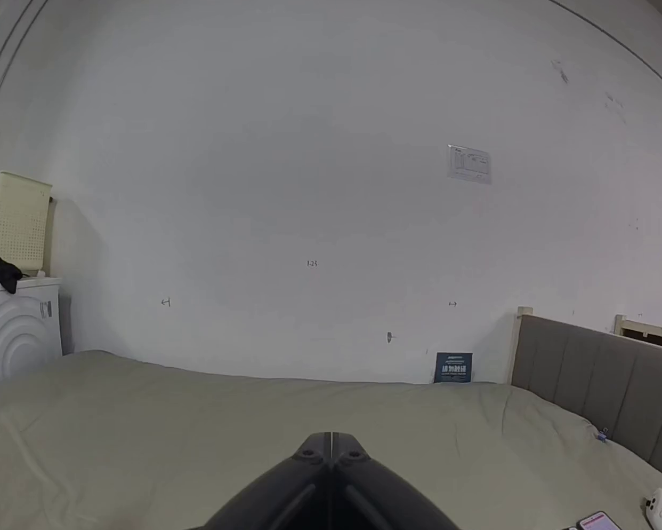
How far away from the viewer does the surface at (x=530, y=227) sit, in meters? 1.224 meters.
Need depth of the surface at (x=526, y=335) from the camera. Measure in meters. 1.064 meters.
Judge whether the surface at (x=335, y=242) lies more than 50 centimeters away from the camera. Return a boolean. True
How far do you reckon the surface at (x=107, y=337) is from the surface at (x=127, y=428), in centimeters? 82.9 centimeters.
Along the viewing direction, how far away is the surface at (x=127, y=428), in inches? 22.3 inches.
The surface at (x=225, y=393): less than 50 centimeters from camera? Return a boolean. False
